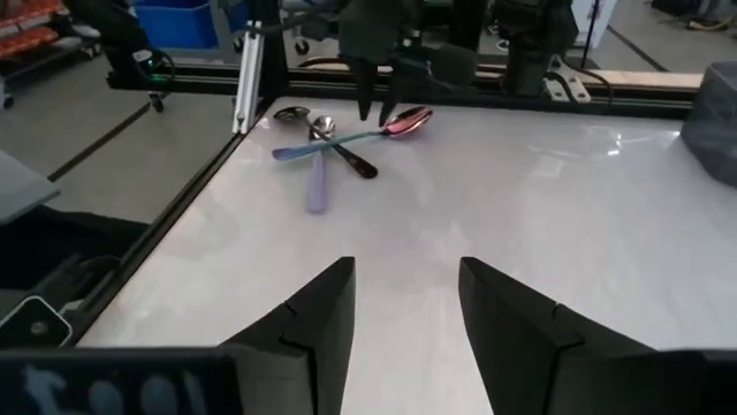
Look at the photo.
What is the distance between the camera and the lilac handle near (316, 185) (m)? A rough figure will do. Answer in JSON. Answer: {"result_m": 0.40}
Say whether the black spoon near (293, 113) is less than 1.1 m from the pincer tips. Answer in JSON. Answer: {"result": true}
Sideways, where's the lilac handle near (316, 185) compared to the fingertips (m)? A rough figure will do. Answer in JSON. Positive means left. Answer: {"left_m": 0.07}
How far forward until the jaws are level with the teal-handled spoon near (410, 120) (m)? A rough figure will do. Answer in JSON. Answer: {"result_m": 0.39}
Hey, is the hand aimed at the teal-handled spoon near (410, 120) to within about 0.02 m? Answer in JSON. Answer: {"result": false}
